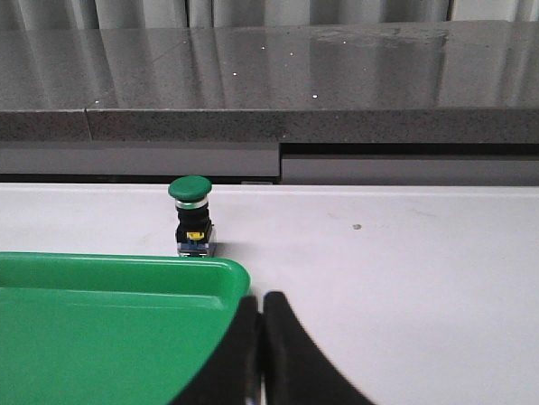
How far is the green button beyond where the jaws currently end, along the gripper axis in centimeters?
Around 26.8cm.
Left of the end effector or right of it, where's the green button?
Left.
